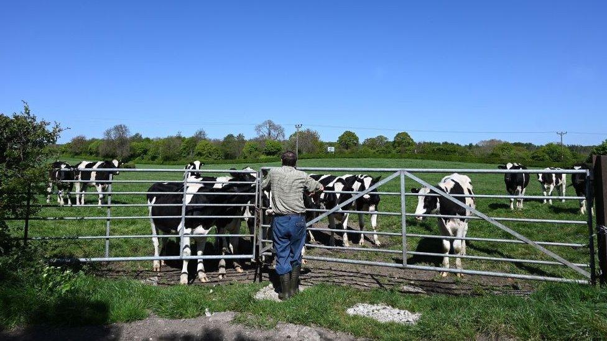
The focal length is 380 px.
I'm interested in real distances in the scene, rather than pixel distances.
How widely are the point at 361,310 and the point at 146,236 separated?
419cm

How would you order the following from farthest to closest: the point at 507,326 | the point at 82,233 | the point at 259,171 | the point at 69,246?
the point at 82,233 → the point at 69,246 → the point at 259,171 → the point at 507,326

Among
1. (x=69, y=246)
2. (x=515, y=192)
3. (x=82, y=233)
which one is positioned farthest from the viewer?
(x=515, y=192)

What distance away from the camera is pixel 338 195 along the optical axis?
34.5 feet

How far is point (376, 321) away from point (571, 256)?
19.8 feet

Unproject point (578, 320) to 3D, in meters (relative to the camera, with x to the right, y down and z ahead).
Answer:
(3.07, 1.68, 4.25)

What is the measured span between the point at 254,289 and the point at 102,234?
703 centimetres

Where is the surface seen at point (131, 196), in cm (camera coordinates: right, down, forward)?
(-923, 140, 2050)

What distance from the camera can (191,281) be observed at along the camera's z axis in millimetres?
7117

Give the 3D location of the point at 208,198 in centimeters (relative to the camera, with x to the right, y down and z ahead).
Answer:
(-194, 57, 778)

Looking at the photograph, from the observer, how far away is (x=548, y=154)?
259 feet

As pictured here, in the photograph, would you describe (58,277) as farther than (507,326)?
Yes

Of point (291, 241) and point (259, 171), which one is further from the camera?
point (259, 171)

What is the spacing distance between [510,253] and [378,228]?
3974 millimetres

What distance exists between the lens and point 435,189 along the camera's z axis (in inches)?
241

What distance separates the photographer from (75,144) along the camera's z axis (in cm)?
7281

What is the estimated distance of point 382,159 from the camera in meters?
57.3

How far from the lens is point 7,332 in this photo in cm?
468

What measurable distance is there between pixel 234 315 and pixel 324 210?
8.49 feet

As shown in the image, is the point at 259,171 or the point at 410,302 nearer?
the point at 410,302

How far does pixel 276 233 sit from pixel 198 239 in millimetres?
2313

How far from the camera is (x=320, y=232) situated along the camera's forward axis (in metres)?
12.0

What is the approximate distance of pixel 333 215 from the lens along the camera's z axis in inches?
422
